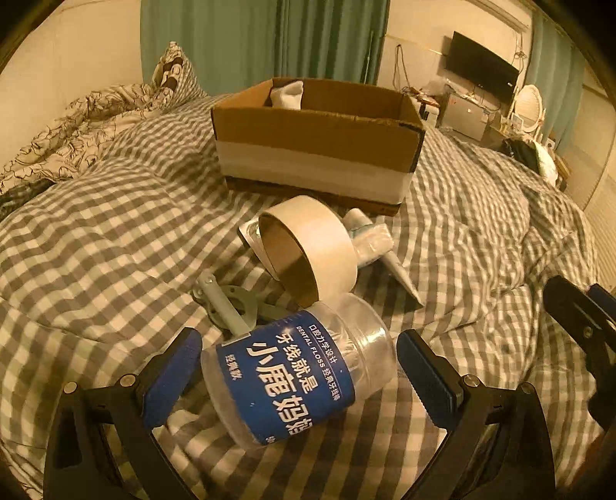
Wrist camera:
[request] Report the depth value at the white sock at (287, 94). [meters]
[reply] ~0.283 m
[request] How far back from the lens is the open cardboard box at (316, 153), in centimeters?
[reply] ~21.1 cm
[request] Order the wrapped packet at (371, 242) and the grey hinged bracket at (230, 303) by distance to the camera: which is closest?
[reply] the wrapped packet
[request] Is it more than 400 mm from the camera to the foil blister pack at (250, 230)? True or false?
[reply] false
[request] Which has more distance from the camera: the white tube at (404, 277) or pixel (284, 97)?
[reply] pixel (284, 97)
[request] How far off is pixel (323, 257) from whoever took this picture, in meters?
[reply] ~0.130 m
